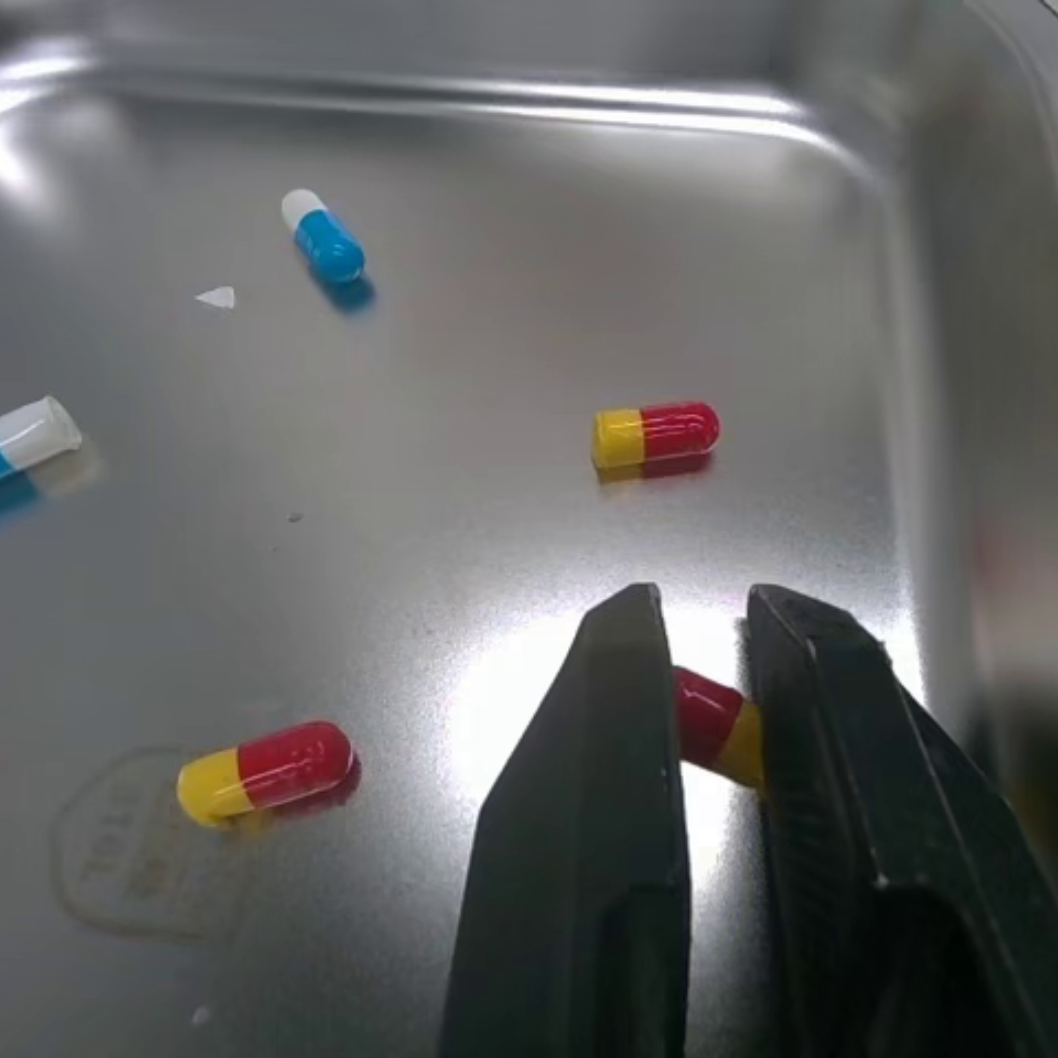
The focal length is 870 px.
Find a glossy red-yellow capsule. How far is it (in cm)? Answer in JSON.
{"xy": [664, 430], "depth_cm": 11.4}
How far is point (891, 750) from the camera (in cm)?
6.8
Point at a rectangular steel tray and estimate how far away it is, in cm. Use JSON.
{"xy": [845, 221], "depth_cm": 13.9}
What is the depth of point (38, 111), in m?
0.151
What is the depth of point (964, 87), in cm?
13.2
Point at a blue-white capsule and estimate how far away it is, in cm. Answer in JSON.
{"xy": [38, 430], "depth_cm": 11.2}
